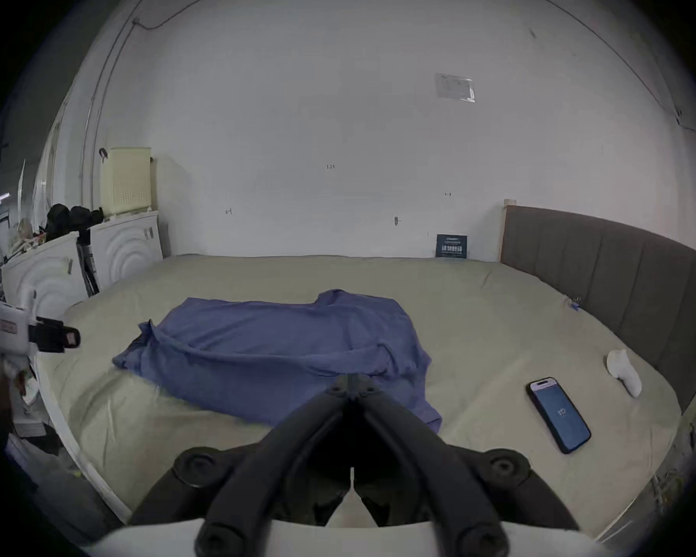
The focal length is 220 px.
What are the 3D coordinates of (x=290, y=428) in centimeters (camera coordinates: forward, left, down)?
(6.3, 2.0, 5.2)

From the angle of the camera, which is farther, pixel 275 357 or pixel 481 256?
pixel 481 256

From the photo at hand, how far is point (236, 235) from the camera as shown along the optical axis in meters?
1.233

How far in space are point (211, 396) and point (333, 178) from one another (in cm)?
107.1

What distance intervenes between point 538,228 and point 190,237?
1.985m

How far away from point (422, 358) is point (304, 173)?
106.6 cm

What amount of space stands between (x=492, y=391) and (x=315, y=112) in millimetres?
1329

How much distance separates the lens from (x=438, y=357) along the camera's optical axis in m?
0.372

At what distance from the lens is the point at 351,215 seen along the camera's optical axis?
1121 millimetres

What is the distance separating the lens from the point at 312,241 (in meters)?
1.188

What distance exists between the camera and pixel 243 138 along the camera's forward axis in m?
1.032

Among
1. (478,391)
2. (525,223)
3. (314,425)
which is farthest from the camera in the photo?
(525,223)

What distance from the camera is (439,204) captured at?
104.8 cm

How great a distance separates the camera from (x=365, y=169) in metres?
1.036

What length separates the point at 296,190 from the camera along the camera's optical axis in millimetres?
1108

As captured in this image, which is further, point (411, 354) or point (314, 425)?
point (411, 354)

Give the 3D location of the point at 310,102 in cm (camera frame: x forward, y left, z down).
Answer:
(93.4, 20.8, -94.9)

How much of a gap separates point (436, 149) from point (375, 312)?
957mm

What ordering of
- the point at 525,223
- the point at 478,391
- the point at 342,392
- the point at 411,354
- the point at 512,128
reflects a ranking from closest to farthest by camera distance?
the point at 342,392
the point at 478,391
the point at 411,354
the point at 525,223
the point at 512,128

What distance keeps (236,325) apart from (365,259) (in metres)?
0.728

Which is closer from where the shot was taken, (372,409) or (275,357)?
(372,409)

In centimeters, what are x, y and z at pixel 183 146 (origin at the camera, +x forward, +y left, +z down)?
(106.5, 114.6, -90.9)

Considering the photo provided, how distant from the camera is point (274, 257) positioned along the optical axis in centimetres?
115.4
